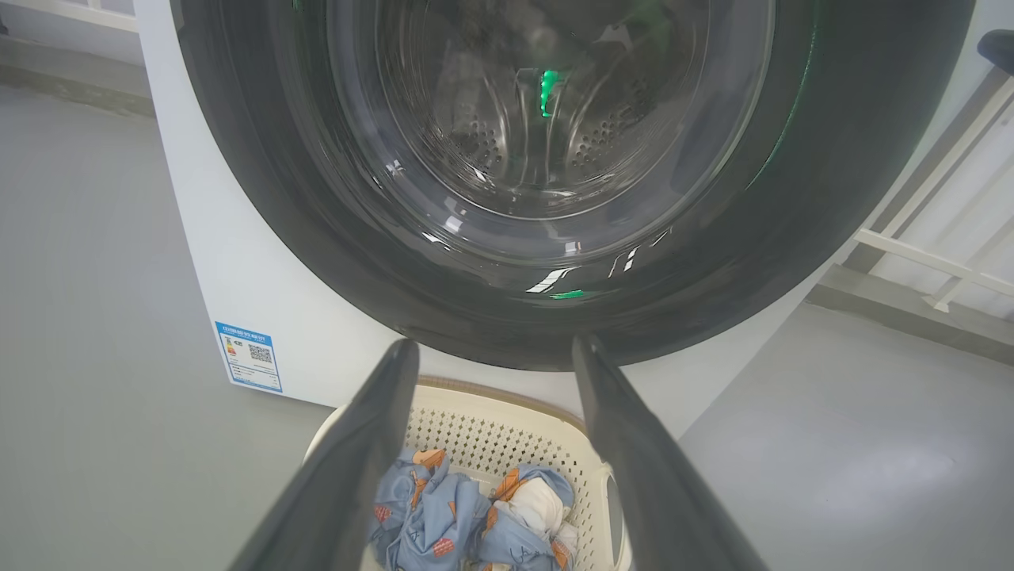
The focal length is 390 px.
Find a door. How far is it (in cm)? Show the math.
Position in the image: (238, 158)
Edges: (242, 185), (889, 185)
Apparent size = 889 - 242 = 647 px
Real size: about 46.1 cm
Distance from the camera = focal length * real size / apparent size = 390 * 46.1 / 647 = 27.8 cm
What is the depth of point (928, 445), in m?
0.82
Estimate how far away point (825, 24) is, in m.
0.21
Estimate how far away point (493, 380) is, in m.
0.46
